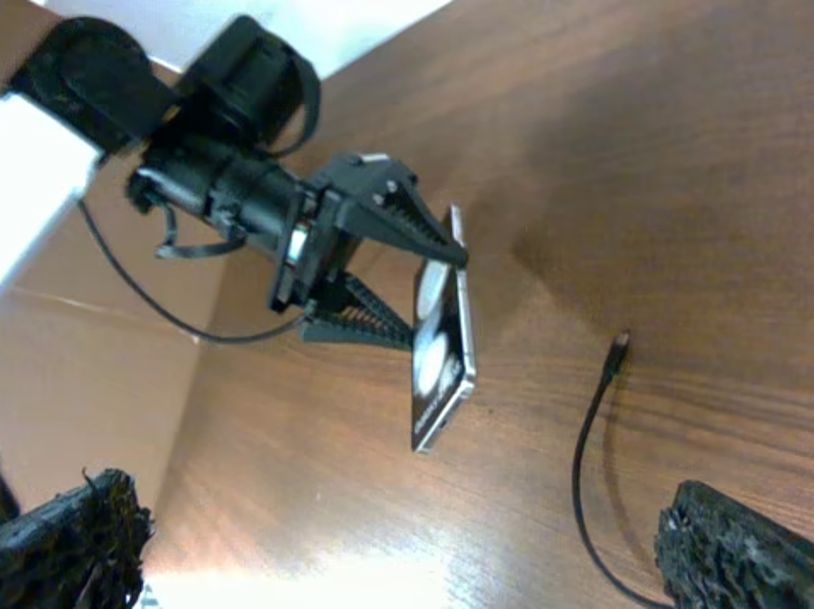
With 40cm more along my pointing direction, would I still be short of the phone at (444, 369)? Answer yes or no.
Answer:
No
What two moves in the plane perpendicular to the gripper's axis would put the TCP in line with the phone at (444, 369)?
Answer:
1.8cm to the right, 8.6cm down
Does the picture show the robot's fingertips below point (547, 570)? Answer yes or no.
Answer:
No
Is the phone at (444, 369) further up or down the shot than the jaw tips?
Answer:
Up
